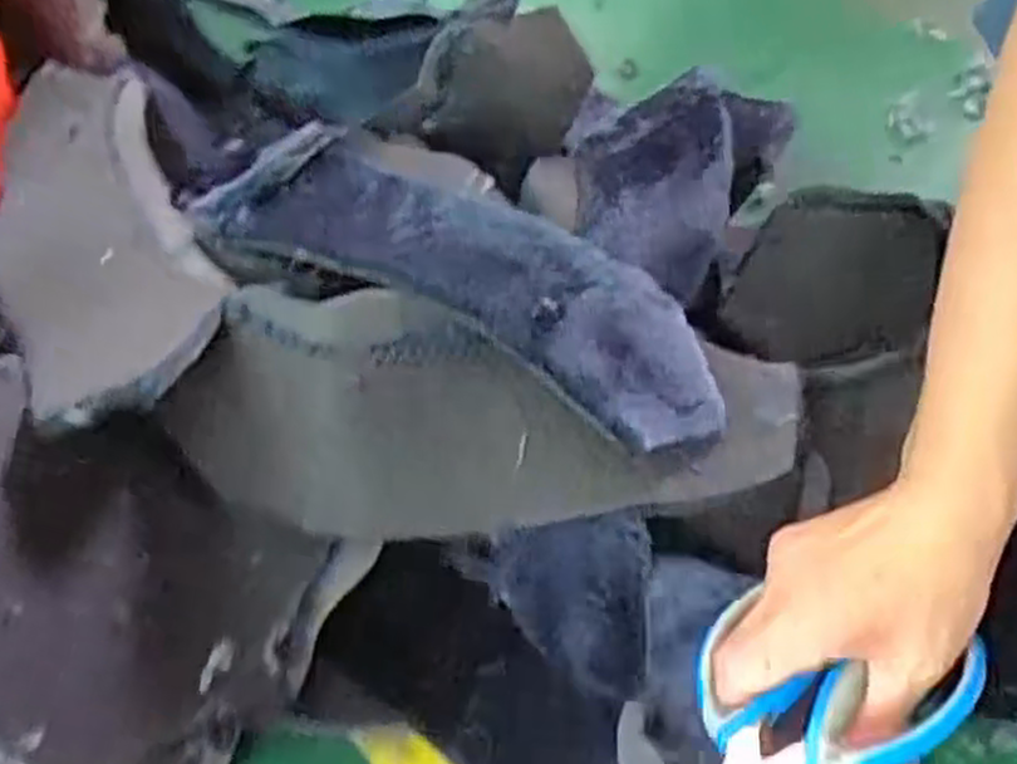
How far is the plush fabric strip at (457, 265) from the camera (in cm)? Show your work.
Opposite edges: (212, 187), (725, 428)
Physical size ≈ 26.4 cm
Size in the image = √((725 − 212)² + (428 − 187)²) = 567 px
Focal length ≈ 950 px
Distance from the camera = focal length × physical size / size in the image = 950 × 26.4 / 567 = 44.2 cm
